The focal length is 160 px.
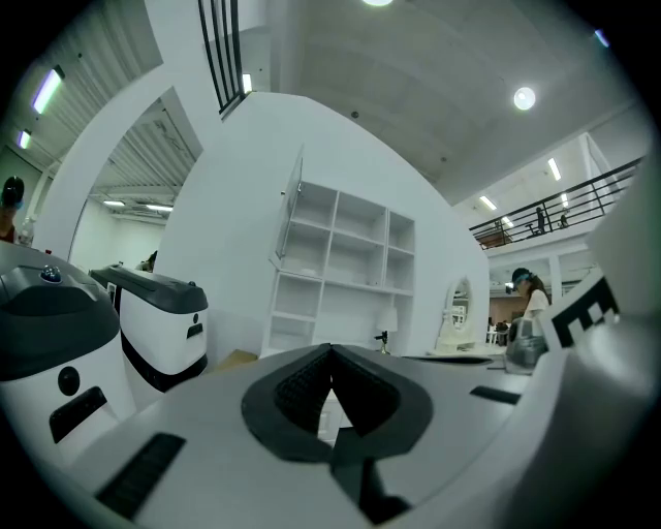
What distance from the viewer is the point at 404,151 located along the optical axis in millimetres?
2989

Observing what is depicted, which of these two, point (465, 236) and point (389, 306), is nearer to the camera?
point (389, 306)

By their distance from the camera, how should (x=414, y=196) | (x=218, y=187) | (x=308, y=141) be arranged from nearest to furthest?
(x=218, y=187) → (x=308, y=141) → (x=414, y=196)

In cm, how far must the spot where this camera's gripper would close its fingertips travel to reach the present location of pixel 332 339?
111.2

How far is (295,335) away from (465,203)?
450.4cm

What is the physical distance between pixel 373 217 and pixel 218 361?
1676mm

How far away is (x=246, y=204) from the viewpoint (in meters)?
1.117

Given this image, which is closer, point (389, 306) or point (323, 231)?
point (323, 231)

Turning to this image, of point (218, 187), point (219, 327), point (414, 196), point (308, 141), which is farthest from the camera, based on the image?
point (414, 196)

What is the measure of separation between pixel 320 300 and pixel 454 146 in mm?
4367

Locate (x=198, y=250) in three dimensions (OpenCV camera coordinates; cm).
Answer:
(-100.7, -11.8, 99.3)

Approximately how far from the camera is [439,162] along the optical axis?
3004 mm

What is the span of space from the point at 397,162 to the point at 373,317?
176.3 centimetres

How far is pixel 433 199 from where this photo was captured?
5.342ft

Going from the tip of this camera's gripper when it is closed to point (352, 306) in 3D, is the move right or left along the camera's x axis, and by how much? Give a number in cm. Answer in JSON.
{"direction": "right", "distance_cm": 17.2}

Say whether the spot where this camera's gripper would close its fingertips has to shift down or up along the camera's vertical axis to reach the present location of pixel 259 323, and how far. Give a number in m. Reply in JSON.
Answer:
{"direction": "down", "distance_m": 0.366}

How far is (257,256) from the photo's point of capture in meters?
1.093

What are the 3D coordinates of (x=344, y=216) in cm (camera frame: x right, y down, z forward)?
(12.5, -41.6, 127.0)

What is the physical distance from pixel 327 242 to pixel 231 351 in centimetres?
105.2

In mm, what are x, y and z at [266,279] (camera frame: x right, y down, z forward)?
(-456, 100, 1089)

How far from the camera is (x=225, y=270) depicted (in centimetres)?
102.7

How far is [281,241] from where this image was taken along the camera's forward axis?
74.5cm

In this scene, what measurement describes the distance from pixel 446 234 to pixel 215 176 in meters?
2.491

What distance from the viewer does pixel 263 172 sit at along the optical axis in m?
1.180

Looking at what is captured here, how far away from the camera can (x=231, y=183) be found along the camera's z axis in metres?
1.110

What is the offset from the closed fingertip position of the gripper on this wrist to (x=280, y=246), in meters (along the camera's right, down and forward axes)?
(-0.246, -0.148, 0.623)
